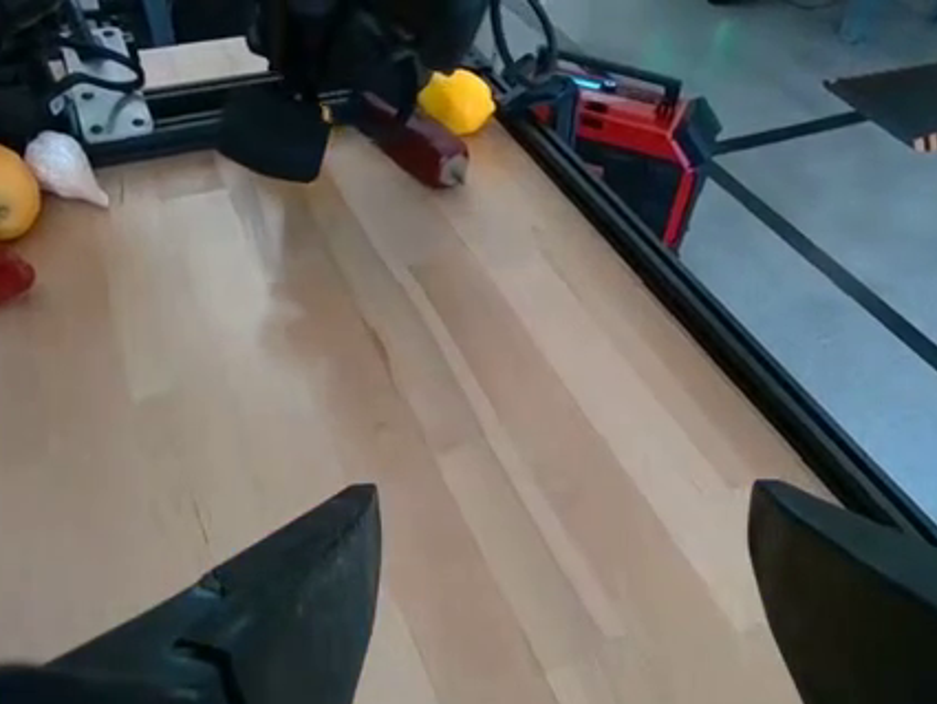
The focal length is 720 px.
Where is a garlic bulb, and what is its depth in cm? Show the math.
Position in the image: (58, 162)
Opposite edges: (42, 186), (89, 161)
Apparent size = √((89 − 42)² + (186 − 161)²) = 53 px
Physical size ≈ 3.6 cm
Distance = focal length × physical size / apparent size = 720 × 3.6 / 53 = 48.9 cm
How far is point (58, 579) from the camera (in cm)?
33.4
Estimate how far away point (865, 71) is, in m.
2.75
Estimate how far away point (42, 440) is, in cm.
38.4
